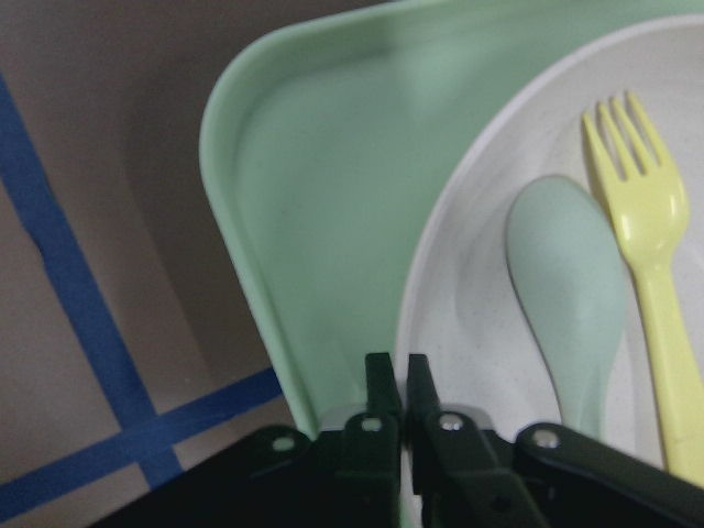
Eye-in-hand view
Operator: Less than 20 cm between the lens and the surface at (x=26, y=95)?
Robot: yes
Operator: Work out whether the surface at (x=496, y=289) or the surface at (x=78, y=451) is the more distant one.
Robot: surface at (x=496, y=289)
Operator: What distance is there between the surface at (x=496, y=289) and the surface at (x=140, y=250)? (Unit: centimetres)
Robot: 11.2
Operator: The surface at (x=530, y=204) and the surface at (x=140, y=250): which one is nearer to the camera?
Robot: surface at (x=140, y=250)
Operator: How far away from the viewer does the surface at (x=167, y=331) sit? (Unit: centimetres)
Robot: 15.3
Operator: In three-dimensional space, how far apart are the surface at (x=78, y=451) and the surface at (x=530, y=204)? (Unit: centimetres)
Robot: 15.8
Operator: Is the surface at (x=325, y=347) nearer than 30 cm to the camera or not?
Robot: yes
